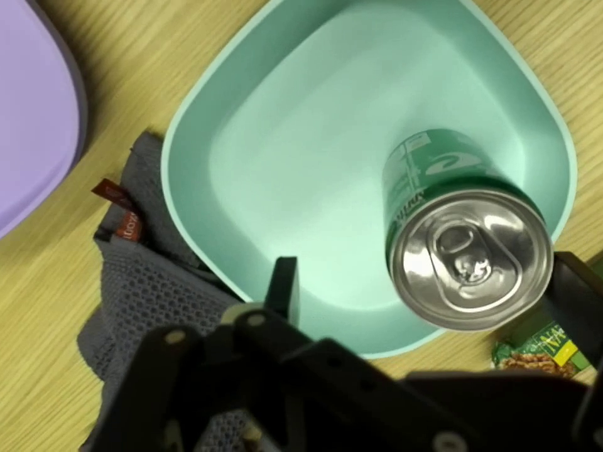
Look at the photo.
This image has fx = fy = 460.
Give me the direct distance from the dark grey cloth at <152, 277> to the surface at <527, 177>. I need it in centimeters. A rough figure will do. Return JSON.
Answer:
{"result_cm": 22}
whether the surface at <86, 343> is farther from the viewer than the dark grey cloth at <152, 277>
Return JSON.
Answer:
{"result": true}
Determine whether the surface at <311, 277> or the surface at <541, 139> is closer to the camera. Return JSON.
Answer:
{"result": "surface at <541, 139>"}
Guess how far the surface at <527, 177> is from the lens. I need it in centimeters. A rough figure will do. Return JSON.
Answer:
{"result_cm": 24}
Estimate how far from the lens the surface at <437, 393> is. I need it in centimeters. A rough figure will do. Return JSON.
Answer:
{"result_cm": 9}
